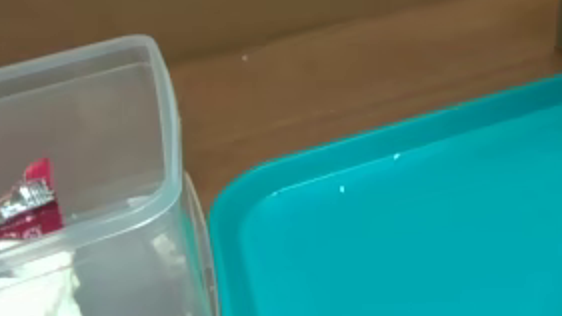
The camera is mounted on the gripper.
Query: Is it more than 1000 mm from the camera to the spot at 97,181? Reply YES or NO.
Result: NO
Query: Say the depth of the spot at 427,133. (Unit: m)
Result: Approximately 0.418 m.
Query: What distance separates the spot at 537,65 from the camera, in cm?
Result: Roughly 48.1 cm from the viewpoint.
